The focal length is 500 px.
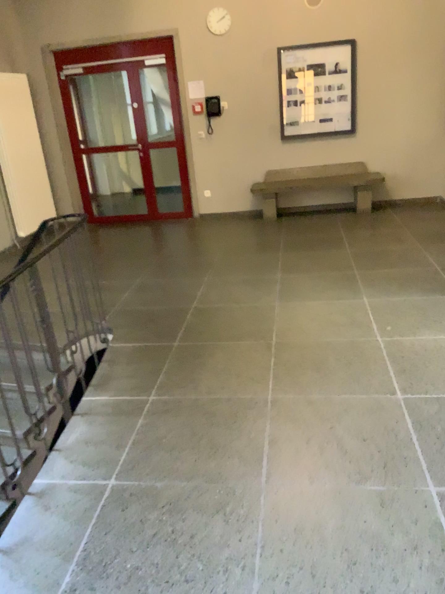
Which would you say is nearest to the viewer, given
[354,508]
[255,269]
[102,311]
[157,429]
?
[354,508]

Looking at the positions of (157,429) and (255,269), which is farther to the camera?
(255,269)

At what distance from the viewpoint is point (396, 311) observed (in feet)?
12.0

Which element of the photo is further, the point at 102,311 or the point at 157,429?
the point at 102,311

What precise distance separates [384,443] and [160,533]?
1.09 m

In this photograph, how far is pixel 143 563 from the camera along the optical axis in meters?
1.83

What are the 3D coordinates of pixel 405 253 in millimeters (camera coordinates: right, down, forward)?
(1789, -365, 4824)

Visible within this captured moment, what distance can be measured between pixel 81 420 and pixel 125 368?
56 centimetres

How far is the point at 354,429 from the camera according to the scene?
7.95 ft

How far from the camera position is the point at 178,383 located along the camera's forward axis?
300 centimetres

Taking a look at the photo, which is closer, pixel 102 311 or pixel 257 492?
pixel 257 492

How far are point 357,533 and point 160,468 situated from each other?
2.98ft

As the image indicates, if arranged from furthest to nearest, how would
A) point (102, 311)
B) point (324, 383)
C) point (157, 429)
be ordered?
point (102, 311)
point (324, 383)
point (157, 429)

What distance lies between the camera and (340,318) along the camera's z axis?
362 centimetres

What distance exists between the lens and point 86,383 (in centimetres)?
303

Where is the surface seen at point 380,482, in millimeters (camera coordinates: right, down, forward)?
(664, 803, 2078)

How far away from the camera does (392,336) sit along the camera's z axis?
129 inches

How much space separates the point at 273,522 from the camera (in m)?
1.94

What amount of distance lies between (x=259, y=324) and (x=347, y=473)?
5.35 feet

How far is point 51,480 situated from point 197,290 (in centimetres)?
243

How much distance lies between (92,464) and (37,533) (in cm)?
41

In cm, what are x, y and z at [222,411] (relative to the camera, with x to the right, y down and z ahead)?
(1, 65, 268)

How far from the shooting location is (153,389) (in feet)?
9.69
